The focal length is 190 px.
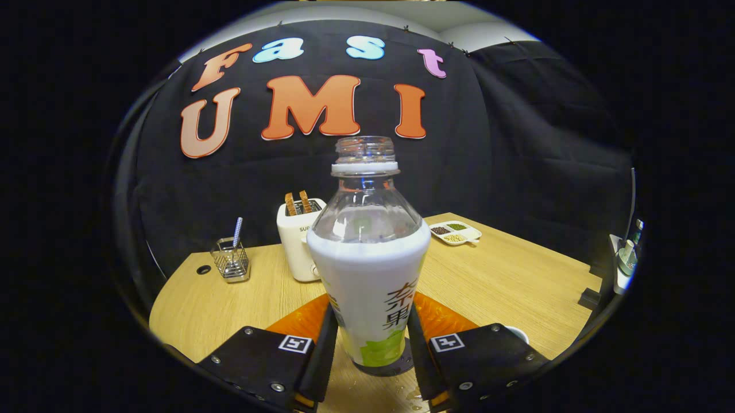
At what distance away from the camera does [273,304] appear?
0.262 meters

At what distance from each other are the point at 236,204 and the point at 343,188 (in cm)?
59.2

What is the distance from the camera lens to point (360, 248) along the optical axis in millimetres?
71

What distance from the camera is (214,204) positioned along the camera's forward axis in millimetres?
462

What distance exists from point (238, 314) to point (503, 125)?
1375 millimetres

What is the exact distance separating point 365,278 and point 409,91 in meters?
0.854

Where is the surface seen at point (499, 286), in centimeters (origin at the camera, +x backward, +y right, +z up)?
(-29.5, 26.1, -17.1)

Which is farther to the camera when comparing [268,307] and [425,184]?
[425,184]

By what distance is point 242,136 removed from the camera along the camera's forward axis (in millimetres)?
446

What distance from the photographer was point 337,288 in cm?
8.2

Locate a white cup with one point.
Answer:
(517,332)

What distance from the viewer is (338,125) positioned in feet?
1.831

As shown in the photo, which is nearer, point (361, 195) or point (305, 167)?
point (361, 195)

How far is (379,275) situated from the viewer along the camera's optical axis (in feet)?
0.241

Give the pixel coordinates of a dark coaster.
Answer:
[402,364]

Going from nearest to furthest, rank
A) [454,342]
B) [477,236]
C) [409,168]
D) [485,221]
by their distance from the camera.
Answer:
[454,342], [477,236], [409,168], [485,221]

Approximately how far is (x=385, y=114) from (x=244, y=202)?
24.12 inches

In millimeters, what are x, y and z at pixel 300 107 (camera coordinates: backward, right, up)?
(-491, -236, 402)

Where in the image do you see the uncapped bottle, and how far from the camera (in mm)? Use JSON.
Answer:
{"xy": [371, 276], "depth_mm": 73}

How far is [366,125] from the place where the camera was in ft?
1.967
